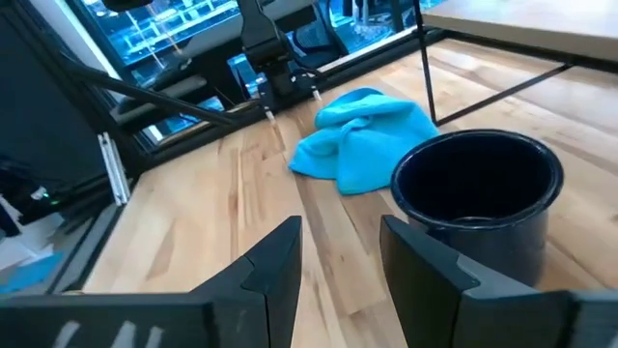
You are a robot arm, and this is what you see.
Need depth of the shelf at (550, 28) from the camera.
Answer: about 7.9 in
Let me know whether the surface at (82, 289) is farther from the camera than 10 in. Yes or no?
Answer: yes
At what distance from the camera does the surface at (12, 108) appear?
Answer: about 24.6 in
